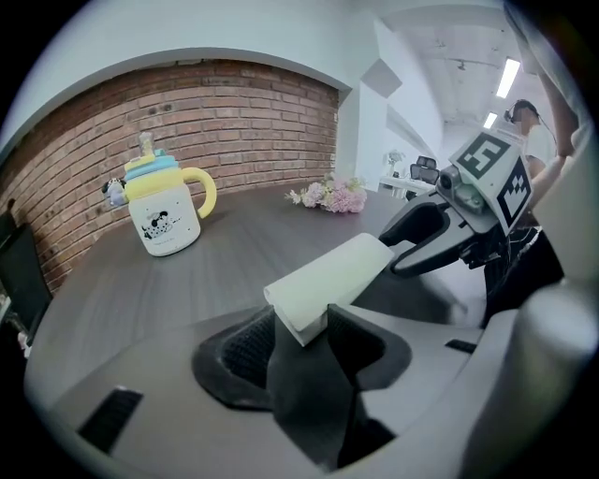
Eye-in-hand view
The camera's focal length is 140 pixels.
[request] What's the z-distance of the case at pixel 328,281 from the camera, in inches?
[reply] 4.7 in
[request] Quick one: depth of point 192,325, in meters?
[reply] 0.114 m
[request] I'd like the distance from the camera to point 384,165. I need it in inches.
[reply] 55.2 in
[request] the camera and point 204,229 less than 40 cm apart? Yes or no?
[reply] yes
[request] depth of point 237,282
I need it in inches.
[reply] 6.4 in
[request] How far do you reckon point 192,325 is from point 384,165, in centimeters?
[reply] 193.6 cm
